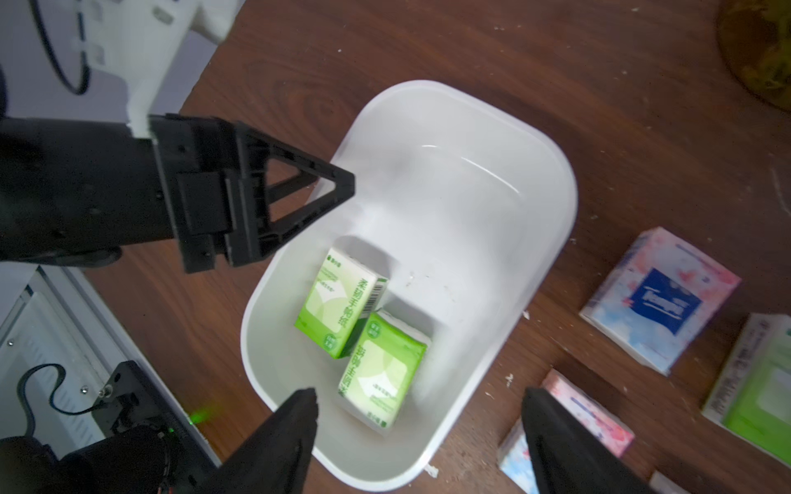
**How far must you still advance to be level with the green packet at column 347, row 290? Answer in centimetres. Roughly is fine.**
13cm

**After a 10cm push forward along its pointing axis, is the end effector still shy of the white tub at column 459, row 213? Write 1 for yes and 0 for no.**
1

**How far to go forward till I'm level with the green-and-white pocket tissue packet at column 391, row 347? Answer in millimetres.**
100mm

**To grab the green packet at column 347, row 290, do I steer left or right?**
left

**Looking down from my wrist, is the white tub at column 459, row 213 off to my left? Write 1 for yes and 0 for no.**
0

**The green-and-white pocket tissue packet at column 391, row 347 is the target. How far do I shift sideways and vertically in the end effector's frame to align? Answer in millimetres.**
17mm to the left, then 74mm down

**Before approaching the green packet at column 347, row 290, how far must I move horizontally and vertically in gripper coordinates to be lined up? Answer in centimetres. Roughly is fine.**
5cm to the left, then 5cm down

